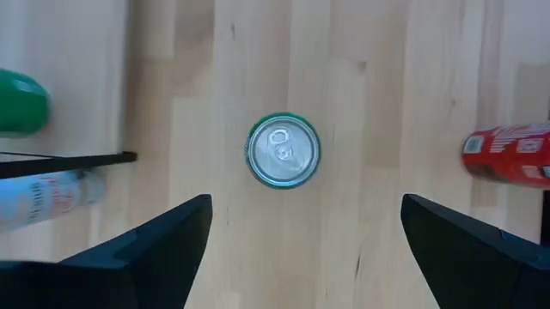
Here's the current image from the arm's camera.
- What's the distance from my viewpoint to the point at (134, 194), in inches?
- about 13.4 inches
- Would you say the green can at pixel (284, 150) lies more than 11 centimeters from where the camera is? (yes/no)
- yes
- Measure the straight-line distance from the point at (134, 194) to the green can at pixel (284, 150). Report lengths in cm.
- about 22.5 centimeters
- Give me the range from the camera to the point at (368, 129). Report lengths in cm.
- about 34.0 centimeters
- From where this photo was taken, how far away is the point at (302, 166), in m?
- about 0.218 meters
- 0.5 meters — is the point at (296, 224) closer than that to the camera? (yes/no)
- yes
